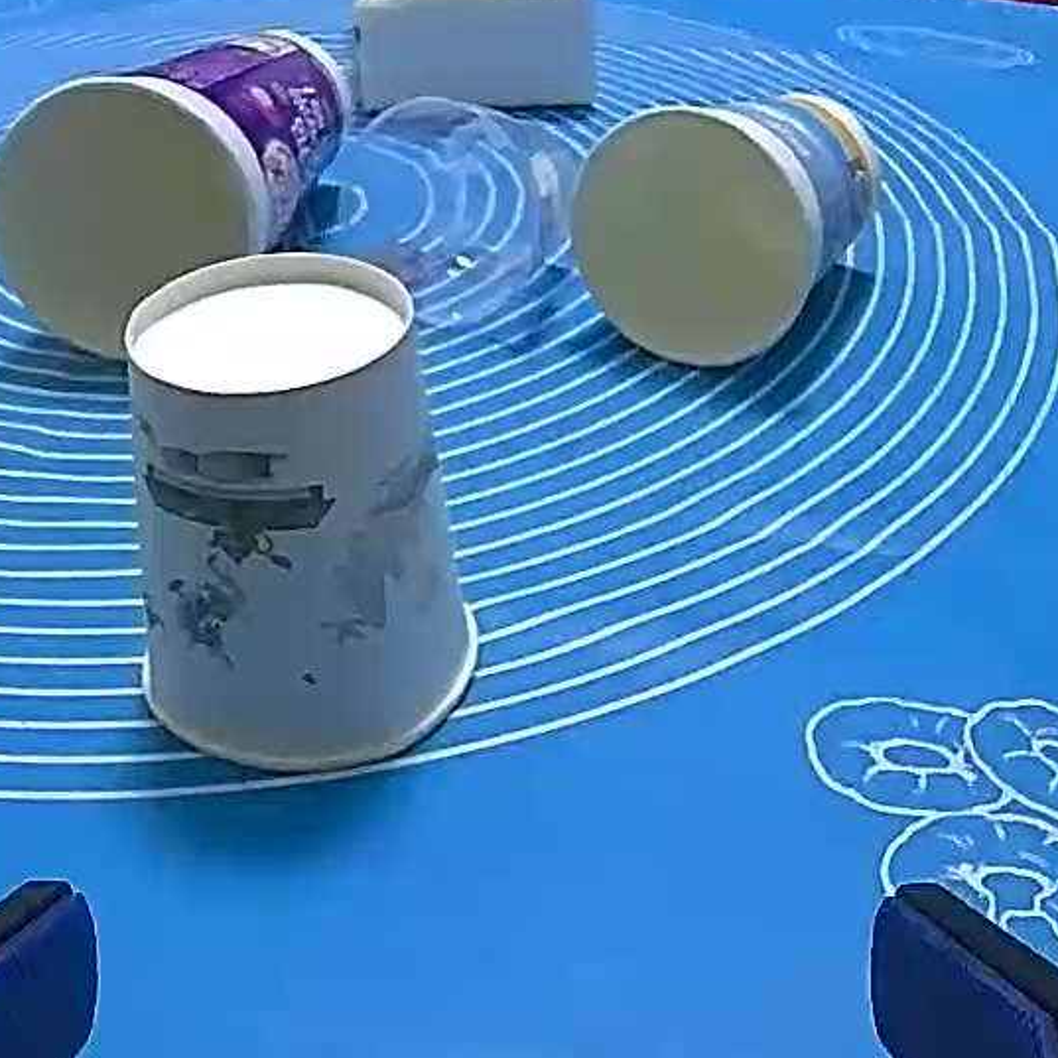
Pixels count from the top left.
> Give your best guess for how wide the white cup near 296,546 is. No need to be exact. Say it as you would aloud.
fifty-four millimetres
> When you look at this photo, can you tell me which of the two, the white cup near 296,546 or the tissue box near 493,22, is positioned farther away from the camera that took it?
the tissue box
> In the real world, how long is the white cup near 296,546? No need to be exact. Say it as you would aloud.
ninety-six millimetres
